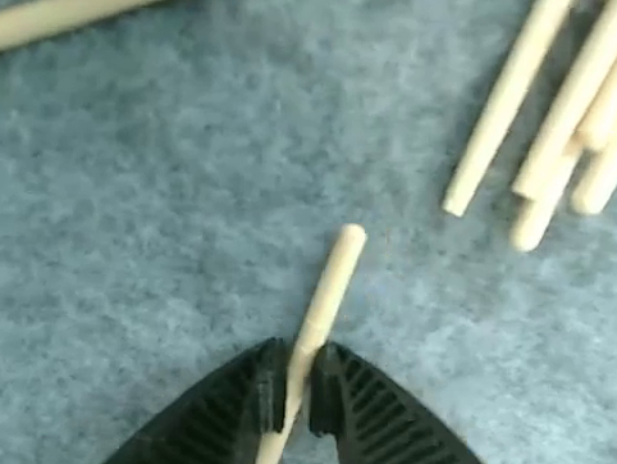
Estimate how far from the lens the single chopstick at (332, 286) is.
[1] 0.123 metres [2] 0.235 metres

[1]

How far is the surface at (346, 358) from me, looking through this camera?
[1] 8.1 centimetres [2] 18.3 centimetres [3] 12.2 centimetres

[3]

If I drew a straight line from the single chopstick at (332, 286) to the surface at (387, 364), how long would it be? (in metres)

0.022 metres

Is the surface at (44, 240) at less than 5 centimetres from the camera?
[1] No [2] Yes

[1]

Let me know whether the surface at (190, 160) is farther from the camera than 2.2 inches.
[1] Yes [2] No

[1]

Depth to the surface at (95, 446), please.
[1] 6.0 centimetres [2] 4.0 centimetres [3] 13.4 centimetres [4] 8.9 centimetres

[3]

